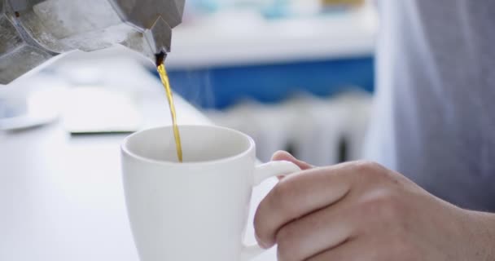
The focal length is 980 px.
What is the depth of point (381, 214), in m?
0.622
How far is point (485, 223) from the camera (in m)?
0.676
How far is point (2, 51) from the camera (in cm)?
69.0
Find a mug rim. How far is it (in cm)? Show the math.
Position in the image: (195, 163)
Edges: (120, 148), (254, 145)
Apparent size = sqrt((254 - 120)^2 + (148 - 145)^2) = 134 px
Physical size: about 8.4 cm
Depth = focal length * physical size / apparent size = 980 * 8.4 / 134 = 61.4 cm
